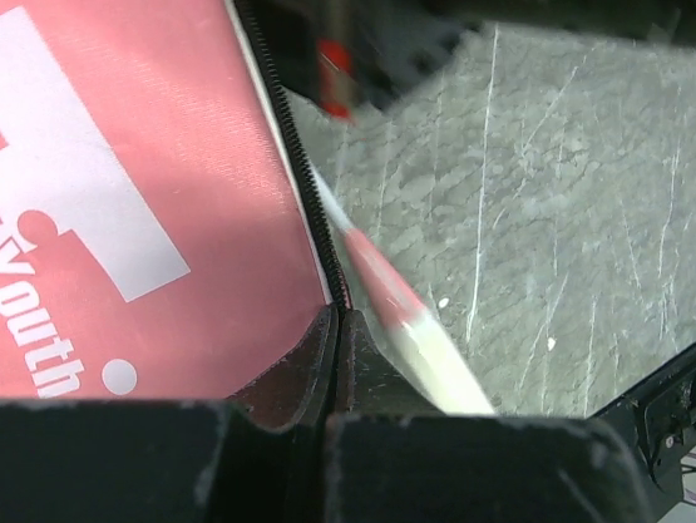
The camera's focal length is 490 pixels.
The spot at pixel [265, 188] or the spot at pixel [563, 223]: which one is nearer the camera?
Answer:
The spot at pixel [265, 188], by the look of it.
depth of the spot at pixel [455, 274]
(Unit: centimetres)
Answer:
The spot at pixel [455, 274] sits about 30.9 cm away.
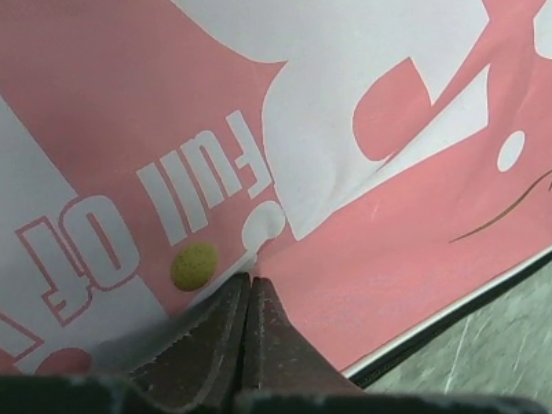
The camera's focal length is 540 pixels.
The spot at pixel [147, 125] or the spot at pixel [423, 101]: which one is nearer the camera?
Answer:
The spot at pixel [147, 125], by the look of it.
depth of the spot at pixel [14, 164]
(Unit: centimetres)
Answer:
The spot at pixel [14, 164] sits about 10.8 cm away.
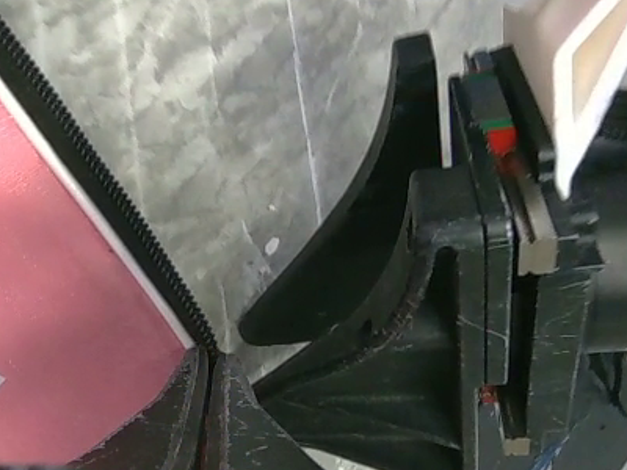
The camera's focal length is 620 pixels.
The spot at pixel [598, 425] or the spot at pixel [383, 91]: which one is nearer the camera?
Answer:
The spot at pixel [383, 91], by the look of it.
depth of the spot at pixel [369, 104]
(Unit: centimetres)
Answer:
The spot at pixel [369, 104] sits about 28.4 cm away.
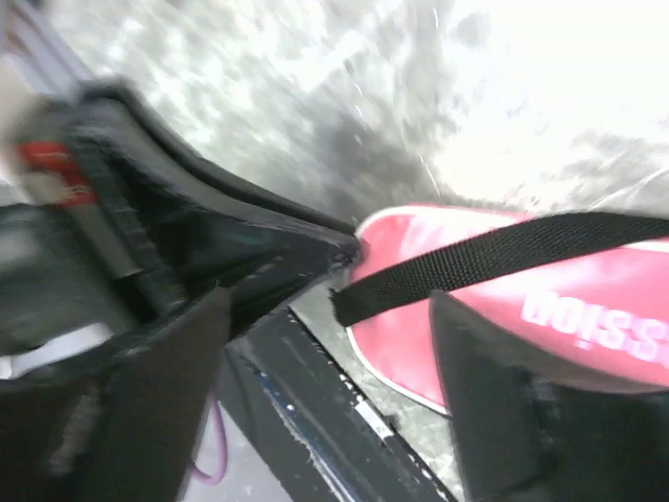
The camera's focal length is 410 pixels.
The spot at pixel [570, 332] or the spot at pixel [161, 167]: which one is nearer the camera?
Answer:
The spot at pixel [161, 167], by the look of it.
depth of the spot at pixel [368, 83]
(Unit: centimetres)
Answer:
The spot at pixel [368, 83] sits about 21.5 cm away.
